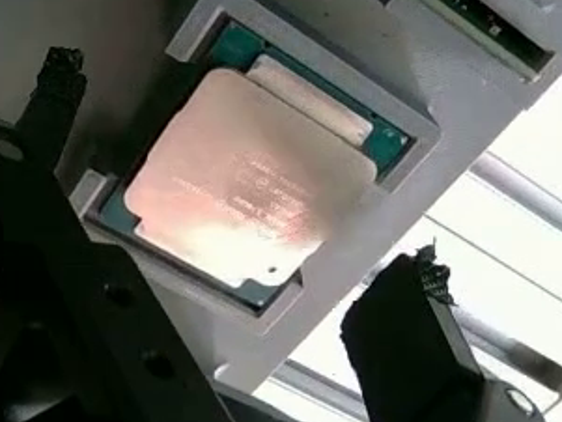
Estimate the distance between the camera and point (424, 282). 5.7 inches
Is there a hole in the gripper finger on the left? Yes, more than one.
depth of point (127, 146) 6.5 inches
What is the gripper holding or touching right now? The gripper isn't holding anything; its fingers are apart.
Less than 9 inches from the camera: is that where point (103, 118) is? Yes or no? yes
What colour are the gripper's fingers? Black
depth from camera for the cpu near (247, 174) 6.1 inches
